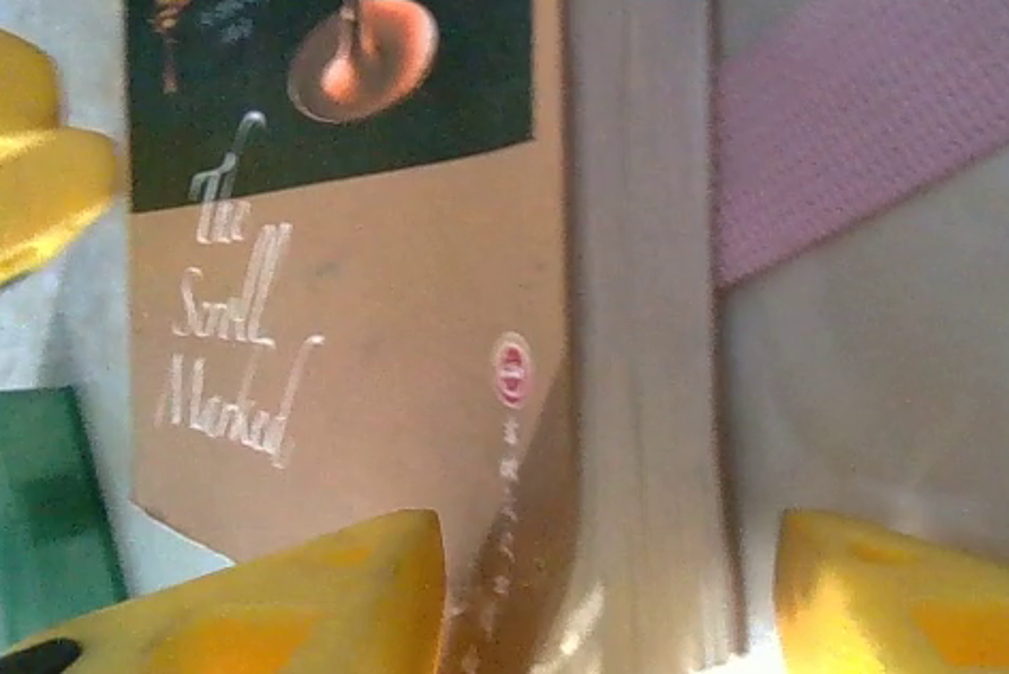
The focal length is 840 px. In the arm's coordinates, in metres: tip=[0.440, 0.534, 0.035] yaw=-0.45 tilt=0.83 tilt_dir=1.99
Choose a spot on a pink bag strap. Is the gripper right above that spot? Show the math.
Pink bag strap: at (954, 33)
Where the gripper would land: (617, 551)
Error right in the picture ≈ 0.033 m
Error up in the picture ≈ 0.055 m
Picture right, in the arm's axes = (cos(yaw), sin(yaw)) = (cos(-0.45), sin(-0.45)) = (0.900, -0.435)
Picture up, in the arm's axes = (-sin(yaw), cos(yaw)) = (0.435, 0.900)
Move = error right · picture right + error up · picture up = 0.033 · (0.900, -0.435) + 0.055 · (0.435, 0.900) = (0.054, 0.035) m
Goal = tip + move = (0.440, 0.534) + (0.054, 0.035) = (0.494, 0.569) m
Distance to move = √(0.054² + 0.035²) = 0.064 m
Lined up (within 0.02 m)? 0.064 ≥ 0.02, so no
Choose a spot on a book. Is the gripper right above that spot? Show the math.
Book: at (355, 33)
Where the gripper would land: (617, 551)
Error right in the picture ≈ -0.043 m
Error up in the picture ≈ 0.065 m
Picture right, in the arm's axes = (cos(yaw), sin(yaw)) = (cos(-0.45), sin(-0.45)) = (0.900, -0.435)
Picture up, in the arm's axes = (-sin(yaw), cos(yaw)) = (0.435, 0.900)
Move = error right · picture right + error up · picture up = -0.043 · (0.900, -0.435) + 0.065 · (0.435, 0.900) = (-0.010, 0.077) m
Goal = tip + move = (0.440, 0.534) + (-0.010, 0.077) = (0.430, 0.611) m
Distance to move = √((-0.010)² + 0.077²) = 0.078 m
Lined up (within 0.02 m)? 0.078 ≥ 0.02, so no
